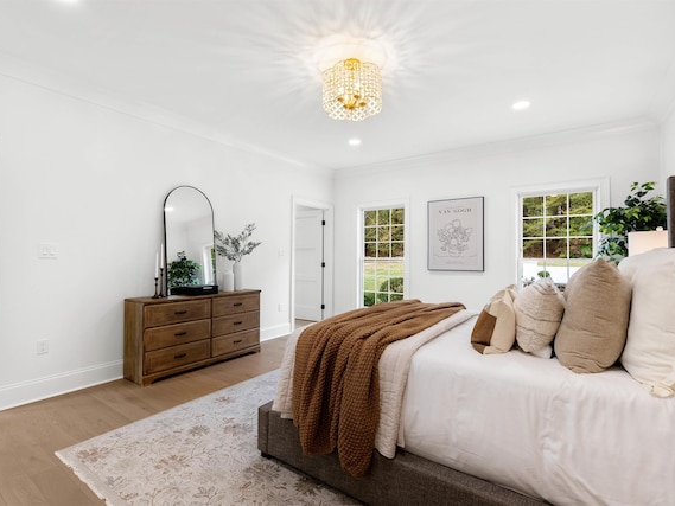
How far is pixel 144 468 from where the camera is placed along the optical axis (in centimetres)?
192

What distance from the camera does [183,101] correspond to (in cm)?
338

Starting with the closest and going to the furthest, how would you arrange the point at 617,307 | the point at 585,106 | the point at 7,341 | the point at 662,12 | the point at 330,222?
the point at 617,307
the point at 662,12
the point at 7,341
the point at 585,106
the point at 330,222

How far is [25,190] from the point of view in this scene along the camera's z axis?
272 cm

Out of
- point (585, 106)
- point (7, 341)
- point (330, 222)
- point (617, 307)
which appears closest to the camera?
point (617, 307)

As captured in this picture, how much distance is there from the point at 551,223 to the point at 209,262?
4.08m

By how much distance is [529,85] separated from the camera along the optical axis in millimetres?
3111

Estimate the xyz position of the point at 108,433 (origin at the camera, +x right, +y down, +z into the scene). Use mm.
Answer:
(-1483, 1167, 2278)

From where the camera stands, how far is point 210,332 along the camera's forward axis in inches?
145

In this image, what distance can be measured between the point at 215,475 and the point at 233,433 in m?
0.44

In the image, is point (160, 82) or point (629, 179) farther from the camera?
point (629, 179)

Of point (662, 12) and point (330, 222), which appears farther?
point (330, 222)

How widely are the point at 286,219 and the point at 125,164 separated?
7.45ft

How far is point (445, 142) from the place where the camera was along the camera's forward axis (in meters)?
4.60

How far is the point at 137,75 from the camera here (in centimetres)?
287

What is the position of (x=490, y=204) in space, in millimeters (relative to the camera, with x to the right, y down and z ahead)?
(1958, -624, 4698)

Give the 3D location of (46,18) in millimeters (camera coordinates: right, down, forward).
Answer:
(-1806, -1458, 2173)

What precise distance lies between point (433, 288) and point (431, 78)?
2.91m

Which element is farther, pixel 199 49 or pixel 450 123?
pixel 450 123

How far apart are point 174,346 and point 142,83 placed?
7.69ft

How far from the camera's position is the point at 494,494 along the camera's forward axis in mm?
1339

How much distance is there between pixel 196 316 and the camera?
3526 mm

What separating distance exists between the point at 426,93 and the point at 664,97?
6.85 ft
